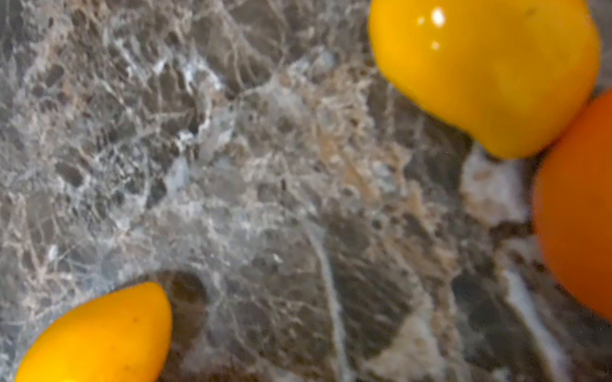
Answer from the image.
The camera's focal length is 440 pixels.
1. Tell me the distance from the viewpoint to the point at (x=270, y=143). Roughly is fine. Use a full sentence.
The distance from the camera to the point at (x=270, y=143) is 10 cm.
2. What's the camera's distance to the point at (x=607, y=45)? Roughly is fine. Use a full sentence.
Looking through the camera, the point at (x=607, y=45) is about 10 cm away.
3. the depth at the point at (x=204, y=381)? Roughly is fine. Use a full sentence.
In camera coordinates, the point at (x=204, y=381) has a depth of 10 cm.
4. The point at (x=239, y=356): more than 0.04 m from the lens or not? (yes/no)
yes
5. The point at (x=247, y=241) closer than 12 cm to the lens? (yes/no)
yes
